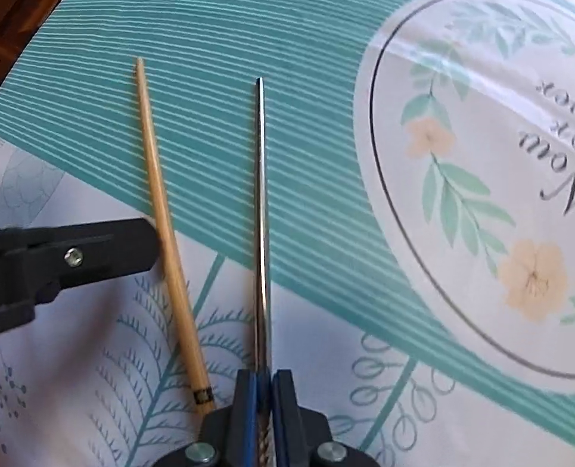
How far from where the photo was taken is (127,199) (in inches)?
5.89

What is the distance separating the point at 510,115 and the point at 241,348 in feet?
0.481

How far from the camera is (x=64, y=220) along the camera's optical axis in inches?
6.09

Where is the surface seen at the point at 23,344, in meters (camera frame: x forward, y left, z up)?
(0.146, 0.137, -0.053)

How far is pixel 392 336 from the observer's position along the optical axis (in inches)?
4.74

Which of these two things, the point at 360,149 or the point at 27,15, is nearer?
the point at 360,149

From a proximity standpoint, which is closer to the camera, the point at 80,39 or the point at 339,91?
the point at 339,91

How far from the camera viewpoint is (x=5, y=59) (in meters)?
0.263

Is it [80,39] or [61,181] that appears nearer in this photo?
[61,181]

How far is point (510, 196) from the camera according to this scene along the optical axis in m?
0.123

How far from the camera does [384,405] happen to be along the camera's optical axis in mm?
115

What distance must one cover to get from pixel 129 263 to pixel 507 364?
0.138 meters

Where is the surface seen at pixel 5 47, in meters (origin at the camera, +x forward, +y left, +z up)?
(0.255, 0.280, 0.208)

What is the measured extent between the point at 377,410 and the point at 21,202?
0.669 ft

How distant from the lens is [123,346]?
13.6cm

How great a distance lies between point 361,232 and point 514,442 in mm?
102

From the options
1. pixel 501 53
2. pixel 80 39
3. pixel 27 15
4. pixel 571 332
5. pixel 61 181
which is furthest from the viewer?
pixel 27 15

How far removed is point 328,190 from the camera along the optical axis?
0.135 meters

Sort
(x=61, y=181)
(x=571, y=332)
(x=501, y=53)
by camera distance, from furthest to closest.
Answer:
(x=61, y=181), (x=501, y=53), (x=571, y=332)

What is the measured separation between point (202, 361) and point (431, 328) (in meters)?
0.085

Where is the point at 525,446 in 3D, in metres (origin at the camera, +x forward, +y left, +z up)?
(0.101, -0.095, -0.077)

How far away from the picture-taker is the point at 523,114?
12.9 centimetres

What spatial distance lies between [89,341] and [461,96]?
0.192 metres
